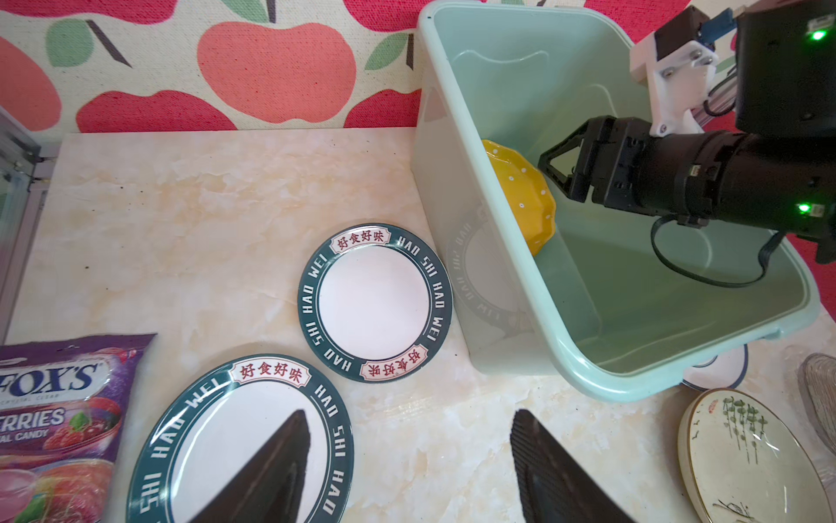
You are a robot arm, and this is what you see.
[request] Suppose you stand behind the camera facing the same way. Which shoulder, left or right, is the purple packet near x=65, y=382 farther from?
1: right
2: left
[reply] 1
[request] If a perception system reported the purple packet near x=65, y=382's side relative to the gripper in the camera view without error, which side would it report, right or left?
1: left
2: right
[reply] 1
